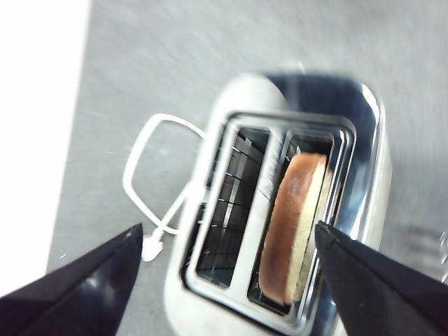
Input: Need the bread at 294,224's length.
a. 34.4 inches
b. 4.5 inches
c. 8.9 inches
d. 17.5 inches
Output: b
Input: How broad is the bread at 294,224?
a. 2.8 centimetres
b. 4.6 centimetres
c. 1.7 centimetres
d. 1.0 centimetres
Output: a
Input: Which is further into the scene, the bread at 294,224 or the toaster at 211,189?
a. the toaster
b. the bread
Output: a
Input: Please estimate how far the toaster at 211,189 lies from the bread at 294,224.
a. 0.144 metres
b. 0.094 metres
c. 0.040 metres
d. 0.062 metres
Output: b
